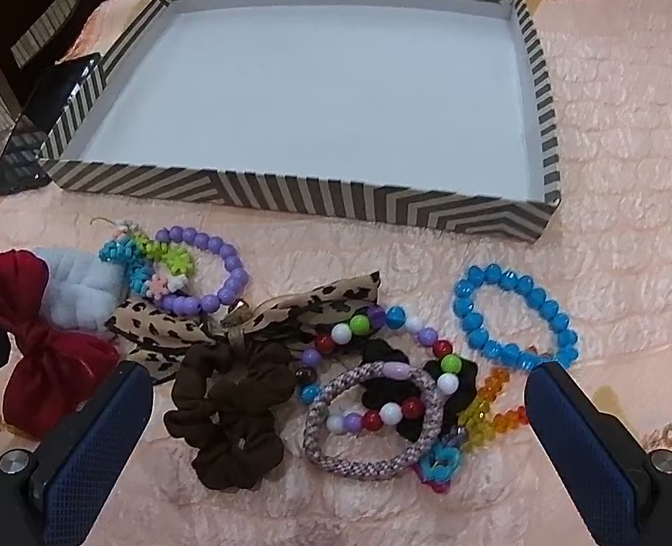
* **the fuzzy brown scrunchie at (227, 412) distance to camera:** 0.181 m.
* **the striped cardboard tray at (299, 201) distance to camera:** 0.231 m.
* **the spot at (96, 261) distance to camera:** 0.219 m.
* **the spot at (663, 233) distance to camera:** 0.219 m.
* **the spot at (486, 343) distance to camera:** 0.199 m.
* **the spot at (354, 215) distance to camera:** 0.234 m.
